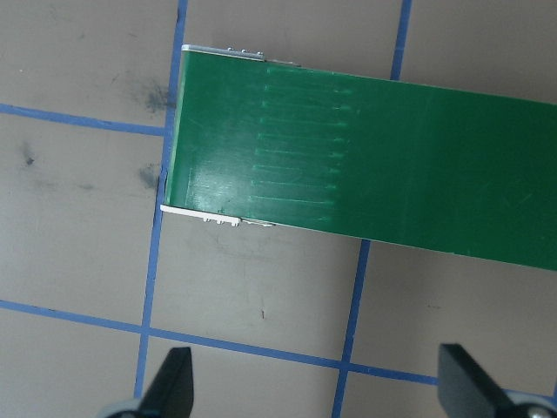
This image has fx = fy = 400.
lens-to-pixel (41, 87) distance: 47 cm.
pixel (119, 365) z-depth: 49 cm.
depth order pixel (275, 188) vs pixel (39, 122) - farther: Pixel (39, 122).
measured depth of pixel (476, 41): 42 cm.
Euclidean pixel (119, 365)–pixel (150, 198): 21 cm.
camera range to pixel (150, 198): 47 cm.
